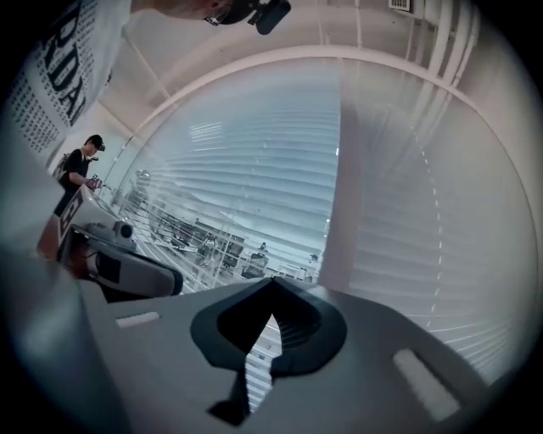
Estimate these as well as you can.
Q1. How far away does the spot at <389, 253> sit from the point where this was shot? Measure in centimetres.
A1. 11.5 cm.

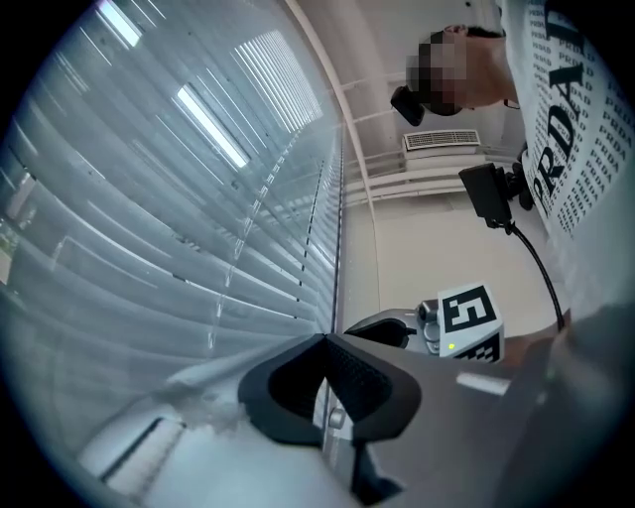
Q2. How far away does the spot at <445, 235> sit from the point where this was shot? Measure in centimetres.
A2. 132.9 cm.

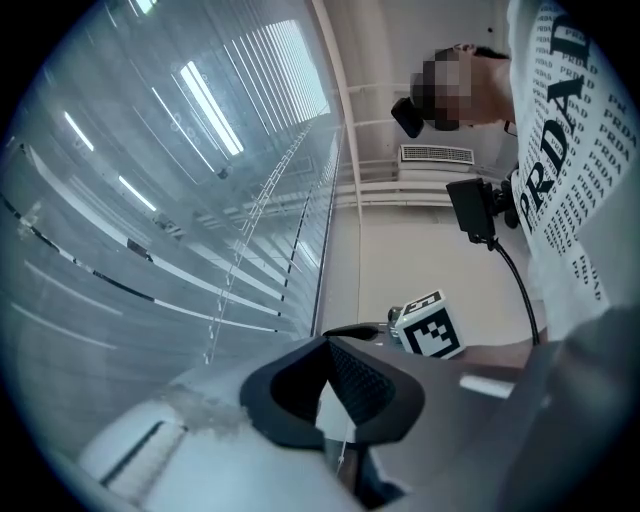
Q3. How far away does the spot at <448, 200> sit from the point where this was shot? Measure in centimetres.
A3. 135.9 cm.

